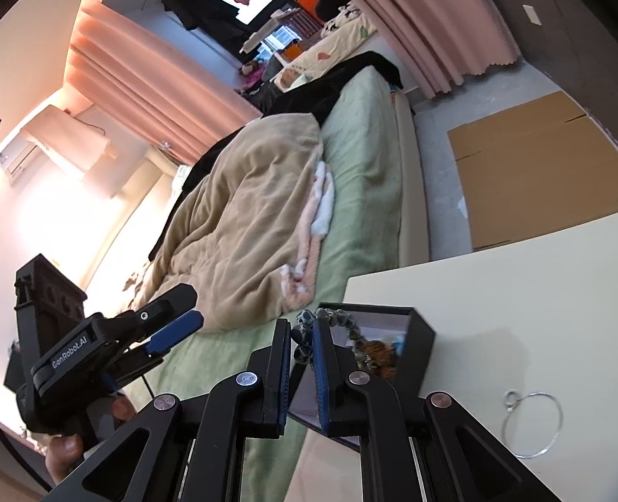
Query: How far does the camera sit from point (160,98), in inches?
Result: 61.0
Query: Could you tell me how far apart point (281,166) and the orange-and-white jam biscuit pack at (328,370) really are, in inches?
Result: Not in this picture.
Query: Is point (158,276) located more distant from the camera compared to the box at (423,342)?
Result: Yes.
